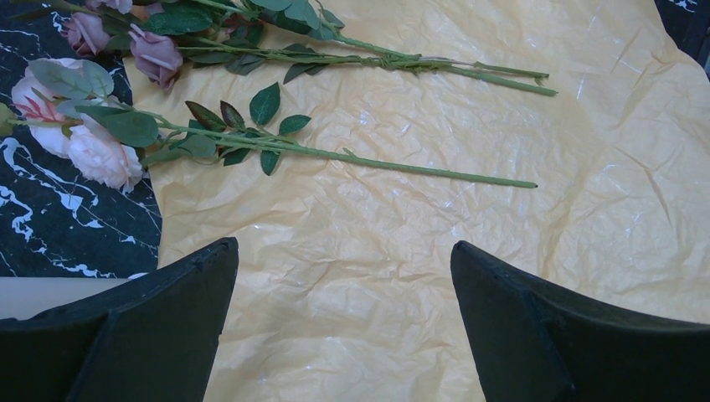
Question: Which border of the image, left or right, is nearer to the dusty-pink rose at (154, 50)?
Answer: left

Question: The arm nudges the green leaf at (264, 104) directly toward the dusty-pink rose at (154, 50). In which image direction does the green leaf move, right or left?
Answer: left

